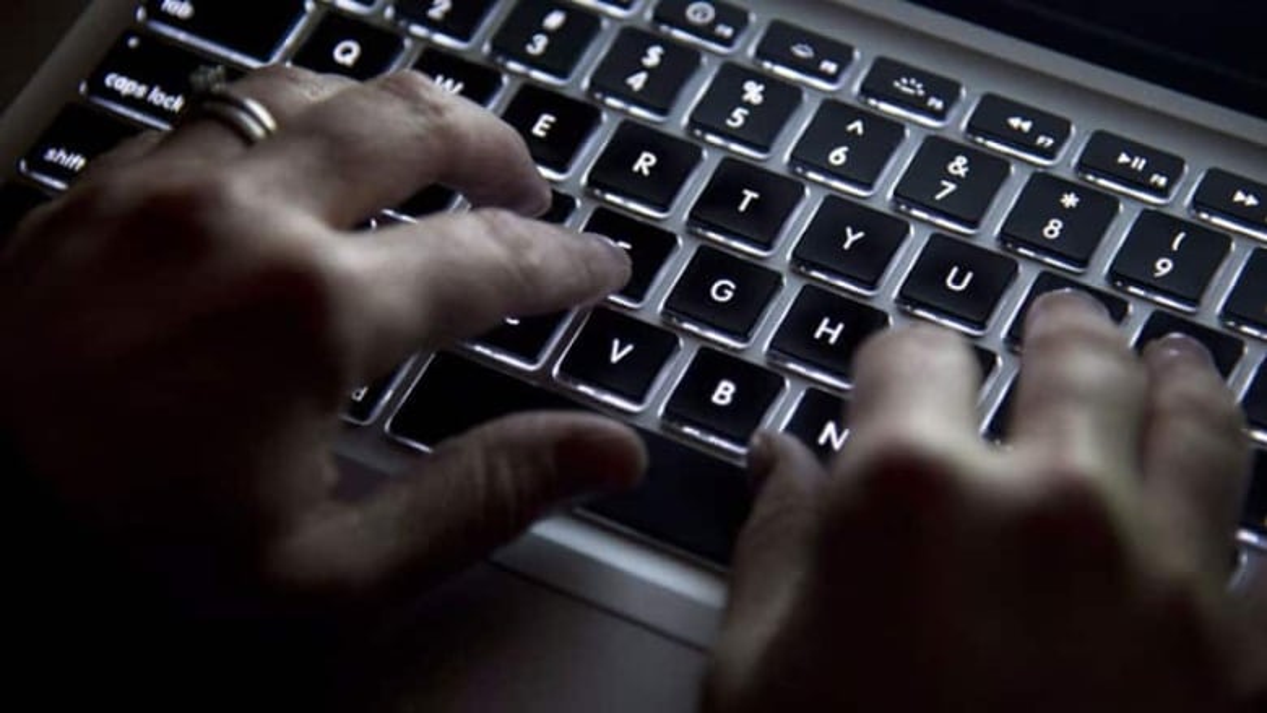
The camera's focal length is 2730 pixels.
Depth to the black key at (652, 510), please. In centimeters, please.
46.9cm
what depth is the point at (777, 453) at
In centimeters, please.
45.8cm
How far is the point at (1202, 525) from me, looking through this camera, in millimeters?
434mm
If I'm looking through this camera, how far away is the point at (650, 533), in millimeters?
468mm
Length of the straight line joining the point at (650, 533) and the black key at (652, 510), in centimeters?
0.4cm
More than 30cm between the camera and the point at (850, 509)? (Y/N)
Y
